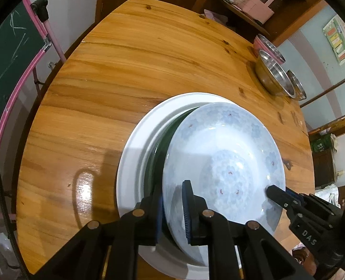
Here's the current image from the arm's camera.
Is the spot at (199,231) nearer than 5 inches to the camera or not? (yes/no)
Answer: yes
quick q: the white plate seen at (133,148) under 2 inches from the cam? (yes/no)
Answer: no
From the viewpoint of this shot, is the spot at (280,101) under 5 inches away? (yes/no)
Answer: no
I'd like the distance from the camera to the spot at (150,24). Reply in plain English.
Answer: Somewhere near 8.8 inches.
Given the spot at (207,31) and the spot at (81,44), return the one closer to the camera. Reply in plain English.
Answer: It looks like the spot at (81,44) is nearer.
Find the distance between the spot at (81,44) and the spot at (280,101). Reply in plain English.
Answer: Somewhere around 18.1 inches.
